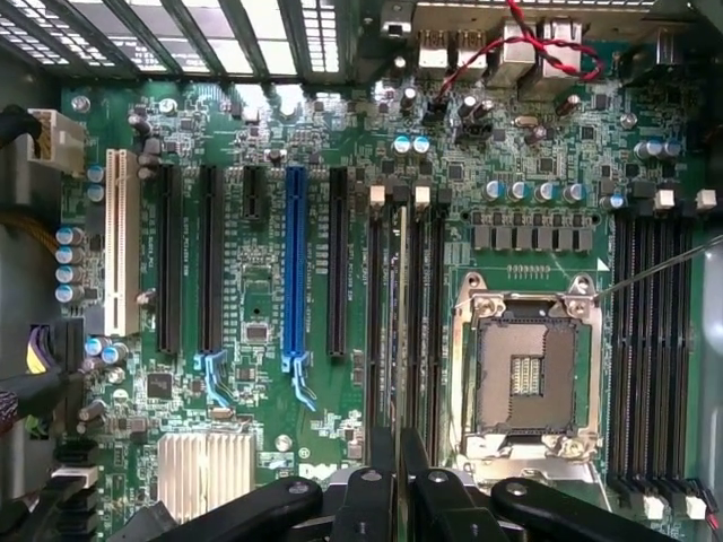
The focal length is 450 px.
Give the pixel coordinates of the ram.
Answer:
(401,328)

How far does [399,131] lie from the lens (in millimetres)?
220

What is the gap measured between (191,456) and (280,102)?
0.584 feet

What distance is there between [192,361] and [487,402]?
148mm

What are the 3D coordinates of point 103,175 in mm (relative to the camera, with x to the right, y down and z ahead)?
(-121, -47, 208)

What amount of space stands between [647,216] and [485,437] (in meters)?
0.135

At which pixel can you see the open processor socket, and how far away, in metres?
[525, 373], 0.223 metres

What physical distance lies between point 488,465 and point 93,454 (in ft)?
0.635

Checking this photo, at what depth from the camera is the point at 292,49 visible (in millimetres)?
184

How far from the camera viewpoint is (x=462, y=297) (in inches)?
8.74

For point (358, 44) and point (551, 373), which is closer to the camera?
point (358, 44)

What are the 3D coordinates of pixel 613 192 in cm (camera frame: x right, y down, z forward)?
(12.8, -4.2, 22.4)

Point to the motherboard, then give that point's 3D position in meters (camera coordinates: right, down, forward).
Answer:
(261, 373), at (-0.049, 0.048, 0.220)

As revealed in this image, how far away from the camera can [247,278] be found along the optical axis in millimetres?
219

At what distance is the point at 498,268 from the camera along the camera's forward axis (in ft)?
0.730

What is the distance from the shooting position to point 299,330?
0.213 m

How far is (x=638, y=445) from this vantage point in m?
0.223

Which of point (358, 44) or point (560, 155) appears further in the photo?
point (560, 155)

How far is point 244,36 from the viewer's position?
0.578 feet
